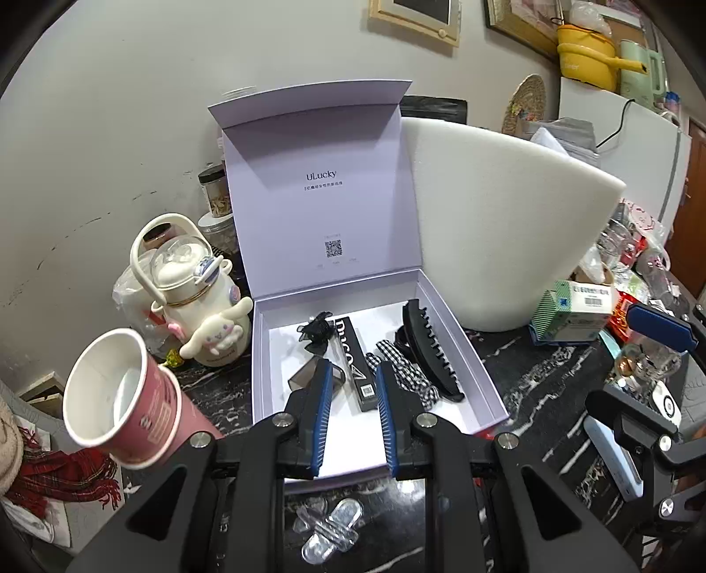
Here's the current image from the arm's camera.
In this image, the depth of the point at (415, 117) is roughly 31 cm.
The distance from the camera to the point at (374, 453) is 24 cm.
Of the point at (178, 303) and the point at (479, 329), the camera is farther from the point at (479, 329).
